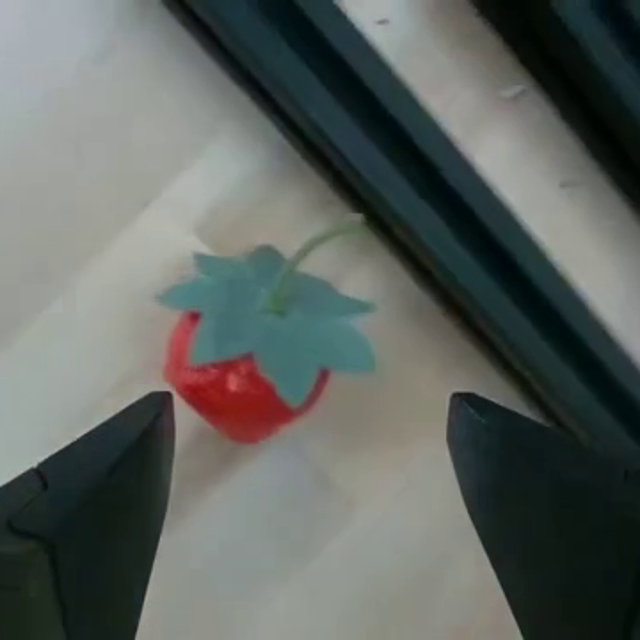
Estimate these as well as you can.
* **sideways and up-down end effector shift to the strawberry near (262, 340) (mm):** left 13, up 14
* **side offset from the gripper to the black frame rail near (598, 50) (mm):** right 61
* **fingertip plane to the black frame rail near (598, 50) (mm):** 44
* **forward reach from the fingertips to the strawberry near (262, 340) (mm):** 6
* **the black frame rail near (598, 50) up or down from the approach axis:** up
